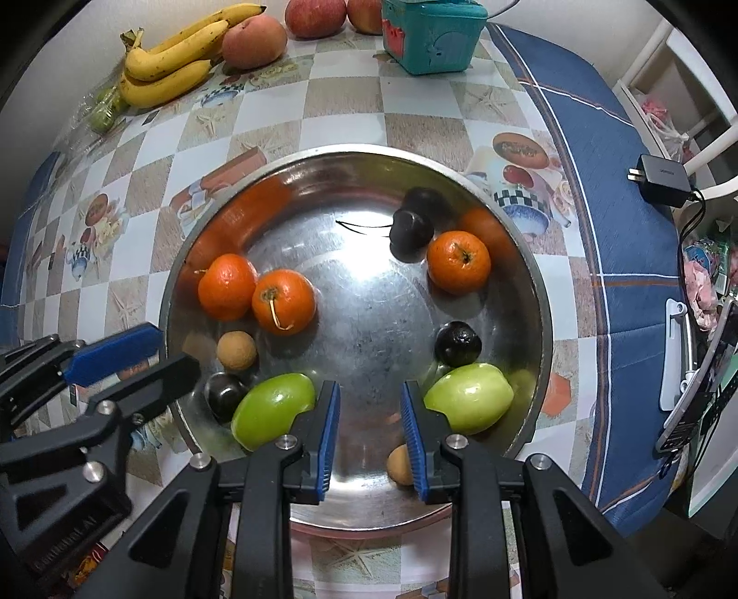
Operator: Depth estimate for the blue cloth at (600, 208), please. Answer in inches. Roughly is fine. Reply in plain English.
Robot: From where the picture was taken, the blue cloth at (600, 208) is about 7 in away.
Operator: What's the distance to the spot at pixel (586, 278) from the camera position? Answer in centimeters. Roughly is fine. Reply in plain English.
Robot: Seen from the camera, the spot at pixel (586, 278) lies at a depth of 17 cm.
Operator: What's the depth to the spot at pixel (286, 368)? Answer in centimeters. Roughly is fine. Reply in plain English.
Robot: In camera coordinates, the spot at pixel (286, 368) has a depth of 17 cm.
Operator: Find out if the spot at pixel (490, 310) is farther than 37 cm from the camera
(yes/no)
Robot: no
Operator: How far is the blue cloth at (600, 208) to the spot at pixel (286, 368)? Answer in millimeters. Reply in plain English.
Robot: The segment joining the blue cloth at (600, 208) and the spot at pixel (286, 368) has a length of 290 mm.
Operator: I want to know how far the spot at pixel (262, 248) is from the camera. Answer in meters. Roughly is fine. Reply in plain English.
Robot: Seen from the camera, the spot at pixel (262, 248) lies at a depth of 0.18 m.
